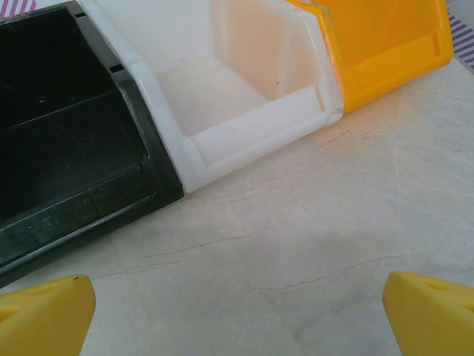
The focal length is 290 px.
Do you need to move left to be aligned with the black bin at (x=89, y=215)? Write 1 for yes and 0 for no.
1
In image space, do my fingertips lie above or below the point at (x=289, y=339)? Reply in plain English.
In the 2D image, the fingertips are above the point at (x=289, y=339).
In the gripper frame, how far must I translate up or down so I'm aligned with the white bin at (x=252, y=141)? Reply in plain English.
Offset is 1.5 cm up.
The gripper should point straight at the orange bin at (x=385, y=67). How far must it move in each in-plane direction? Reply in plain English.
Go 10.9 cm right and 5.3 cm up.
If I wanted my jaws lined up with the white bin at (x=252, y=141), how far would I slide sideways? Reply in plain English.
Approximately 0.9 cm right.
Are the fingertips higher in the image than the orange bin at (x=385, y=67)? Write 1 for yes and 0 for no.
0.
